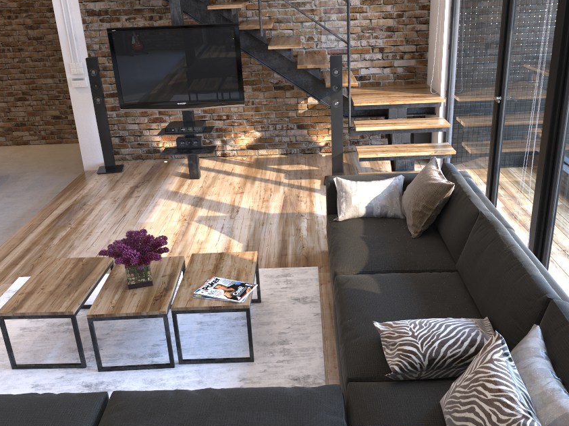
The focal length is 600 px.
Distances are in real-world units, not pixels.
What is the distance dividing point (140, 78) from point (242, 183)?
1379 millimetres

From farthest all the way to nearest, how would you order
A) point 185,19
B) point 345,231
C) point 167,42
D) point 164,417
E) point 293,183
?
point 185,19
point 293,183
point 167,42
point 345,231
point 164,417

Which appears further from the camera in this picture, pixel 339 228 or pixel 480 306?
pixel 339 228

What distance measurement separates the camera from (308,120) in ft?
22.3

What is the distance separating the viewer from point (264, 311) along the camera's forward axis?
11.9 ft

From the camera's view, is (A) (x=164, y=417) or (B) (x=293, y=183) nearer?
(A) (x=164, y=417)

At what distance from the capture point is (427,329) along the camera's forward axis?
8.01ft

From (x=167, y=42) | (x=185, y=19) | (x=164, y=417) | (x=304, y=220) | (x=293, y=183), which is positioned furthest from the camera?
(x=185, y=19)

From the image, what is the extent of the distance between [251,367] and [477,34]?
335 cm

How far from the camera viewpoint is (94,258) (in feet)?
12.0

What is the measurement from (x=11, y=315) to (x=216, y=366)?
3.54 feet

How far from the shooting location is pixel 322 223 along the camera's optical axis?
493 cm

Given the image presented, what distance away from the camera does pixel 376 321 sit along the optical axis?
277 centimetres

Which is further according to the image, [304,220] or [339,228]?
[304,220]

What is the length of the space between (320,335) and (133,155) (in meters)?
4.33

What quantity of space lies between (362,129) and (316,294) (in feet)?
7.55

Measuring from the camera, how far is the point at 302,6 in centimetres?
544

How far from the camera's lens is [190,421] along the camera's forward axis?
7.17ft

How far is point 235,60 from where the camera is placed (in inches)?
222

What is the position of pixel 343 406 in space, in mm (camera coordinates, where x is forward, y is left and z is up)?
(2300, -232, -757)

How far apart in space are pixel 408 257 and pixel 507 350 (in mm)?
1413

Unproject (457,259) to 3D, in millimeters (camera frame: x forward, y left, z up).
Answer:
(3314, -969, -258)

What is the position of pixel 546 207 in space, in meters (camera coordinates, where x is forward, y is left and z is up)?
(3.52, -1.55, 0.03)
